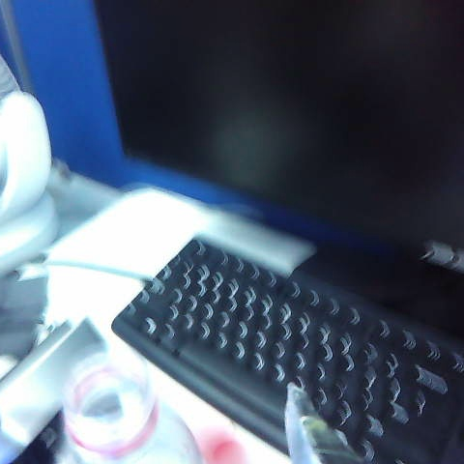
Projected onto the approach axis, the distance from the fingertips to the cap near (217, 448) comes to 5.8in.
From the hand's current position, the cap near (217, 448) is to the right.
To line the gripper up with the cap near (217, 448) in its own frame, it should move 1.3in right and 9.7in down.
